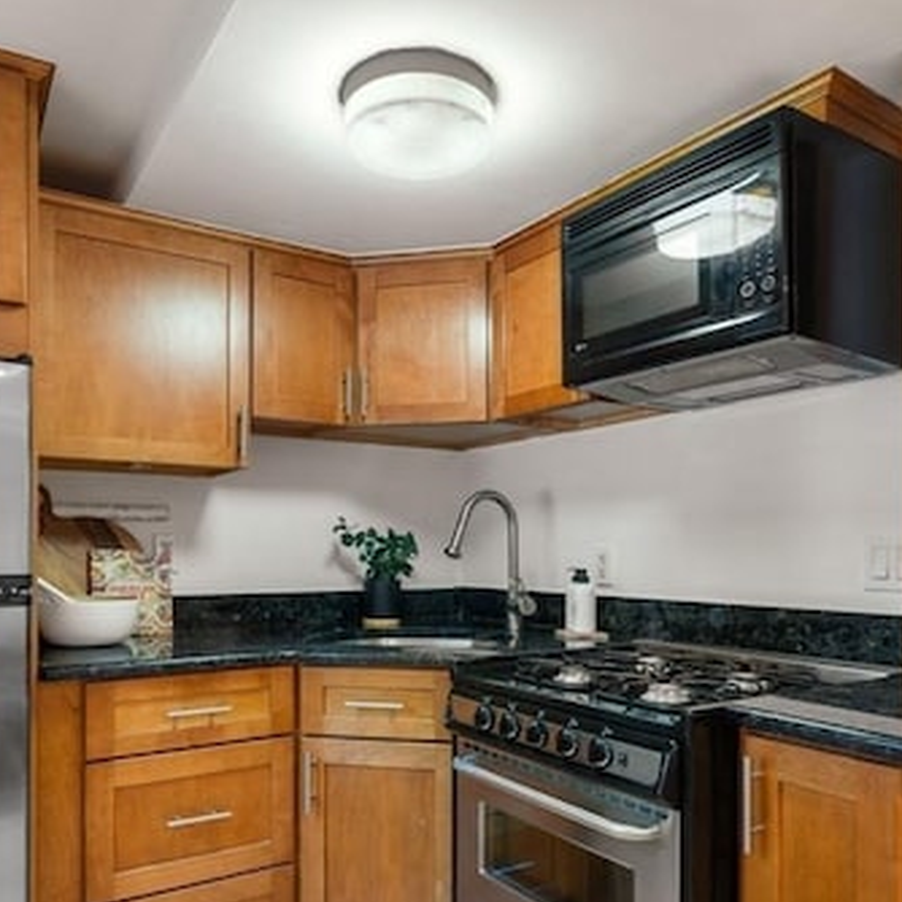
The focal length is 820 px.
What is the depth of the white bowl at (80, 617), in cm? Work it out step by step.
Endpoints: (34, 599), (138, 621)
True span ~ 27.9 cm
Apparent span = sqrt((138 - 34)**2 + (621 - 599)**2) = 106 px
Distance from the camera = focal length * true span / apparent span = 820 * 27.9 / 106 = 215.8 cm
